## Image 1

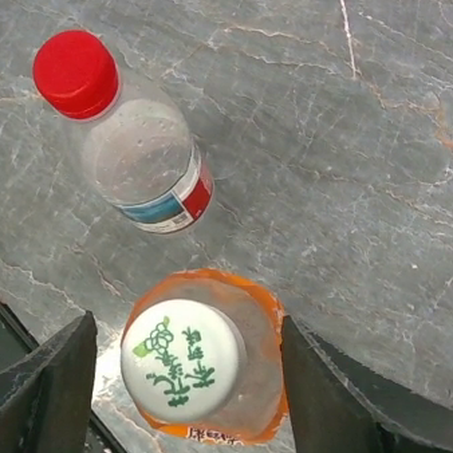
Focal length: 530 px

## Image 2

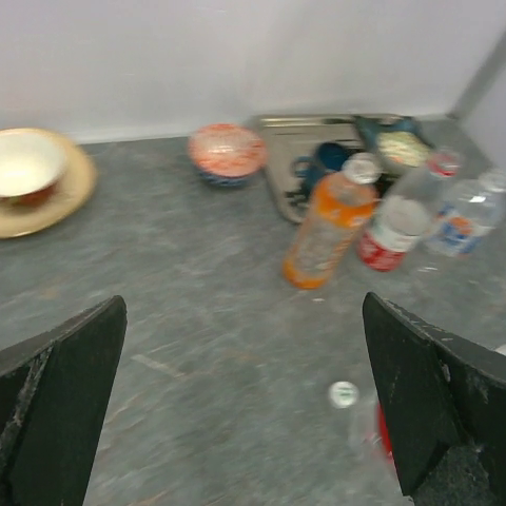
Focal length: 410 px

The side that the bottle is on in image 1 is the left.
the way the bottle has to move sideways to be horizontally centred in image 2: left.
